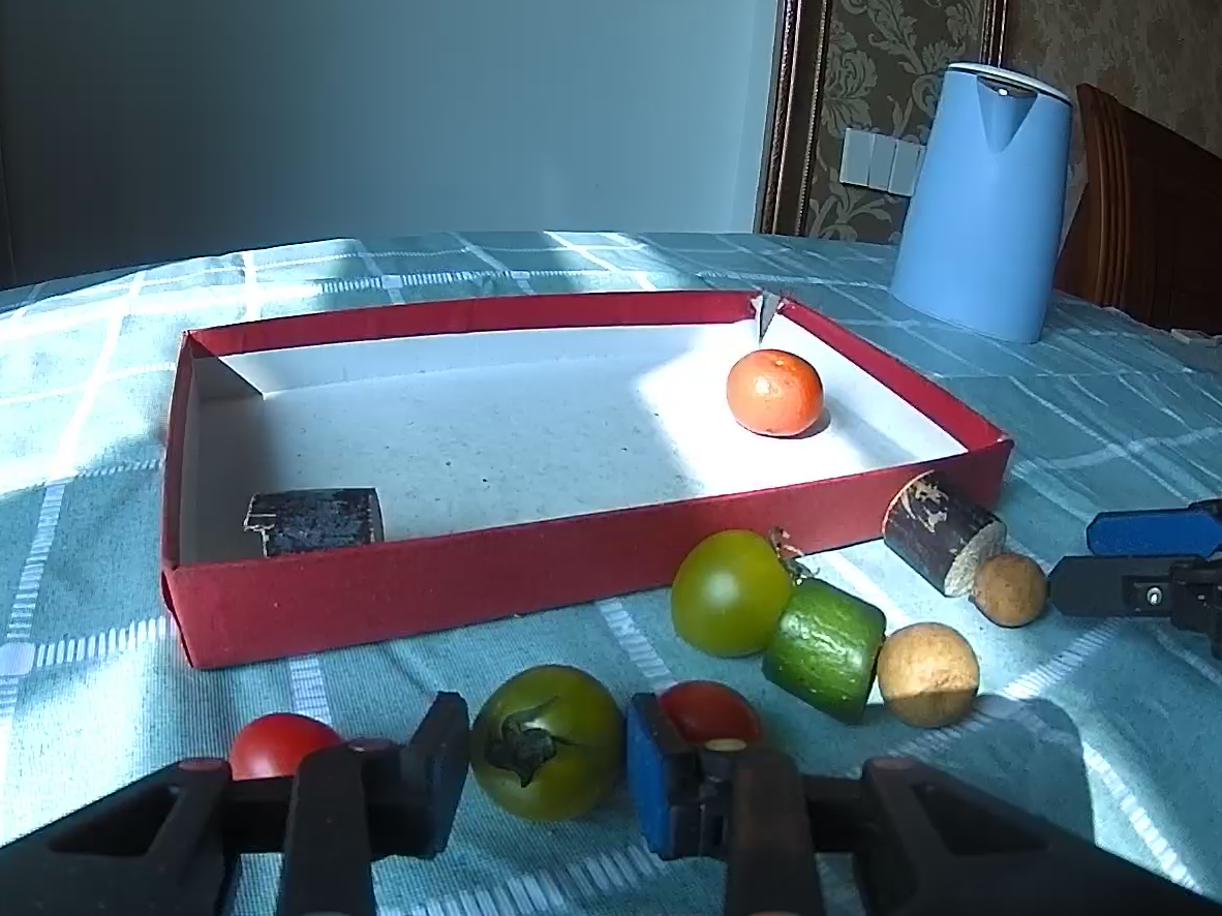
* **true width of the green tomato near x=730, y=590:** 1.2 in
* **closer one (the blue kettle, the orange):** The orange
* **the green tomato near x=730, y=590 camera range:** 7.9 in
